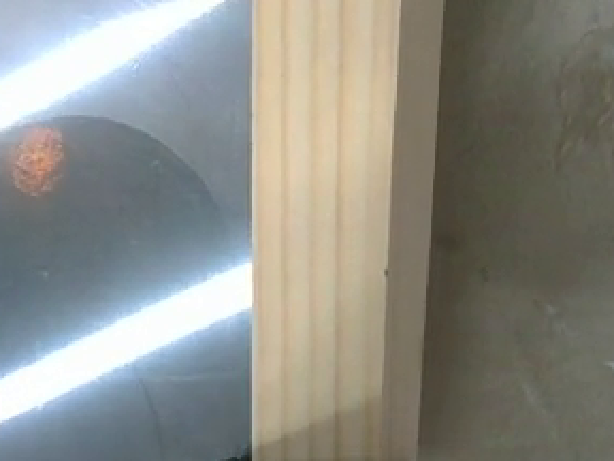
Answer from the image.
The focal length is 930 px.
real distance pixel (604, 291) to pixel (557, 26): 0.050 m.
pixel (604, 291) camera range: 0.177 m.
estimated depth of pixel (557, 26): 0.165 m.
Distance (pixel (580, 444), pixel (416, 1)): 0.108 m.
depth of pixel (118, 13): 0.187 m.
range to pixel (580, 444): 0.189 m.
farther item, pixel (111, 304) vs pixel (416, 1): Pixel (111, 304).
